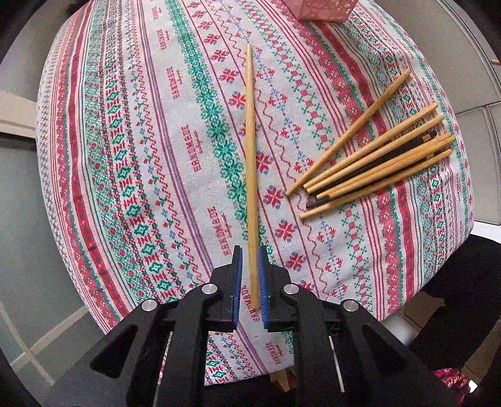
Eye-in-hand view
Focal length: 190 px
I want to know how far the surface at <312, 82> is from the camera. Around 15.2 centimetres.
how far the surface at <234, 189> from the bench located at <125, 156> Around 11.1 centimetres.
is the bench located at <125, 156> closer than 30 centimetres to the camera Yes.
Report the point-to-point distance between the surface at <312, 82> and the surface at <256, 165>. Around 10.1 centimetres.
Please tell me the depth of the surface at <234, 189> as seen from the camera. Around 15.7 centimetres.
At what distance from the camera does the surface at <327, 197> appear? Around 15.8 centimetres.
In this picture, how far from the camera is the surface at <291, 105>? Around 15.3 centimetres.
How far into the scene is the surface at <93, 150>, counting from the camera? Around 14.9 centimetres.
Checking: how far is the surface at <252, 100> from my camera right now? Around 15.0 centimetres.
